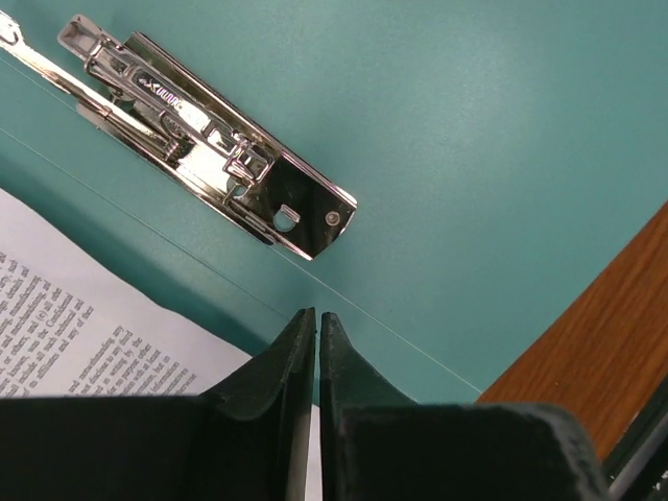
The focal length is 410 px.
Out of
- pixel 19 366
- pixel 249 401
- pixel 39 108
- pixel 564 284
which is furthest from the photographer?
pixel 564 284

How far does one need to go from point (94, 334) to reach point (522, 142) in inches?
7.30

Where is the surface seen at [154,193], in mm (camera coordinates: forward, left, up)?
(150, 69, 22)

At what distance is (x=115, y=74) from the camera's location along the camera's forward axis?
133 mm

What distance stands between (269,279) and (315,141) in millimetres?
57

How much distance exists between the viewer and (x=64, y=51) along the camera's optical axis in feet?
0.443

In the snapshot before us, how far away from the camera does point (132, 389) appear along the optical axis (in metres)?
0.165

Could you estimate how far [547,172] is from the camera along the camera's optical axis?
0.544 feet

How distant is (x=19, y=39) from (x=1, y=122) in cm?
2.9

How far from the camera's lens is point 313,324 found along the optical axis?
133mm

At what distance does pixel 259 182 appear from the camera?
0.151 m

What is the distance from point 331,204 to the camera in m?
0.156

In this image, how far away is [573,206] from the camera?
171mm

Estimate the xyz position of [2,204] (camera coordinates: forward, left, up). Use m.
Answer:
(0.142, 0.119, 0.018)

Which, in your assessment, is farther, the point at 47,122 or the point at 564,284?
the point at 564,284

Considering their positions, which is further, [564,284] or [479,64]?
[564,284]

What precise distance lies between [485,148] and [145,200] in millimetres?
132

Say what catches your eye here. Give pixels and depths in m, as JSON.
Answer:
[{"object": "shiny metal lever clip", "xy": [209, 146], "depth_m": 0.145}]
